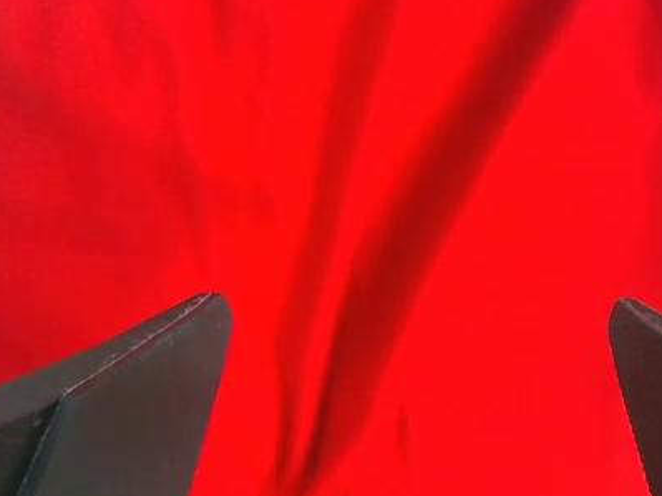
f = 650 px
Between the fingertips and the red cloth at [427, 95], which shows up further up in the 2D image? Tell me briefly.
In the 2D image, the red cloth at [427, 95] appears further up.
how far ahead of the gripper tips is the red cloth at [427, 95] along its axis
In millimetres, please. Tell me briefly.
About 128 millimetres.
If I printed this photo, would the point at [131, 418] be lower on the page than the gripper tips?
Yes.
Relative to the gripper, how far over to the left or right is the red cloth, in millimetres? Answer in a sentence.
That's 3 millimetres to the right.
